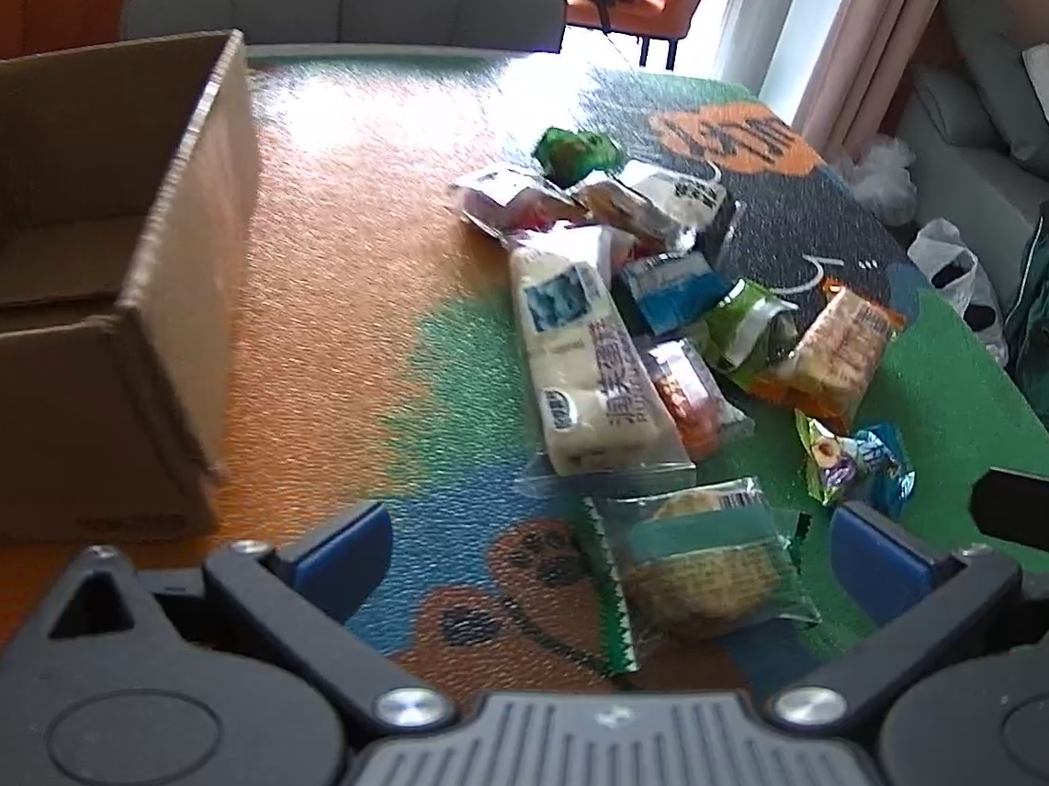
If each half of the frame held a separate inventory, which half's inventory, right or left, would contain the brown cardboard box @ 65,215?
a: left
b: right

a

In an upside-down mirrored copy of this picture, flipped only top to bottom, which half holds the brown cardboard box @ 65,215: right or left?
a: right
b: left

b

